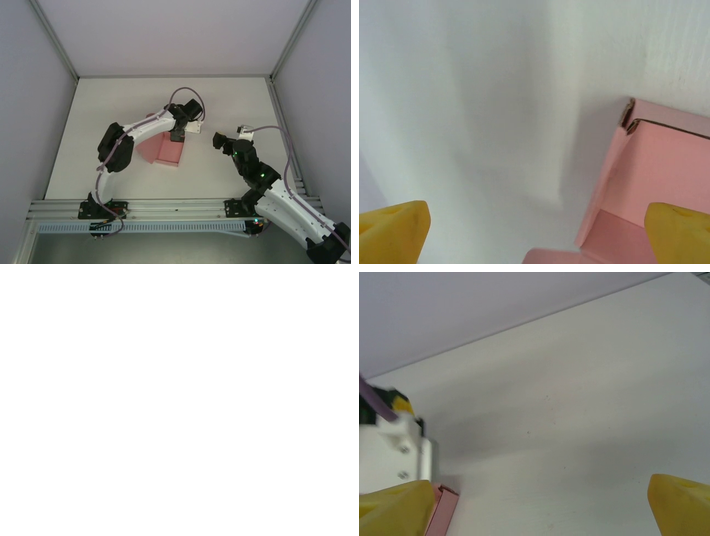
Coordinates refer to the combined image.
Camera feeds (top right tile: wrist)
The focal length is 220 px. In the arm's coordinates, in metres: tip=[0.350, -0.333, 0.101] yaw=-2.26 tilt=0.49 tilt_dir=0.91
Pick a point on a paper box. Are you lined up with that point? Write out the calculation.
Paper box: at (658, 176)
Spot straight below the gripper: (589, 134)
Gap right in the picture ≈ 0.050 m
Gap up in the picture ≈ -0.021 m
Picture right, in the arm's axes = (cos(yaw), sin(yaw)) = (cos(-2.26), sin(-2.26)) = (-0.636, -0.772)
Picture up, in the arm's axes = (-sin(yaw), cos(yaw)) = (0.772, -0.636)
Move = gap right * picture right + gap up * picture up = 0.050 * (-0.636, -0.772) + (-0.021) * (0.772, -0.636) = (-0.048, -0.025) m
Target = tip + move = (0.350, -0.333) + (-0.048, -0.025) = (0.302, -0.358) m
Distance to move = sqrt((-0.048)^2 + (-0.025)^2) = 0.054 m
Lined up (within 0.02 m)? 0.054 >= 0.02, so no
